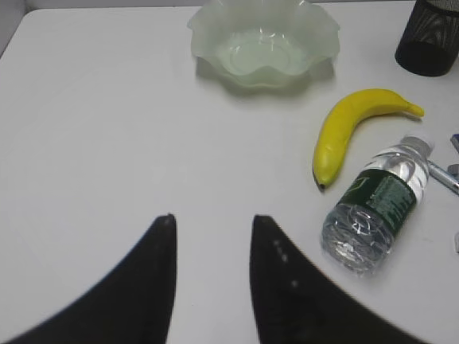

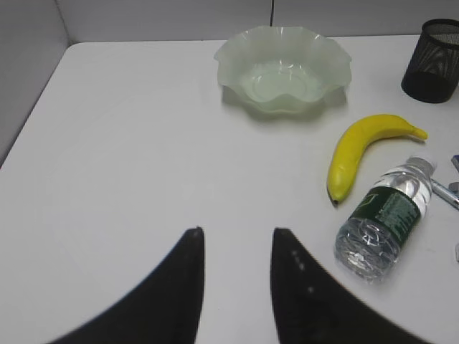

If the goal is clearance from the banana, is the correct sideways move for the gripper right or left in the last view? left
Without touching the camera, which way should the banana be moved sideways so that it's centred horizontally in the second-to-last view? left
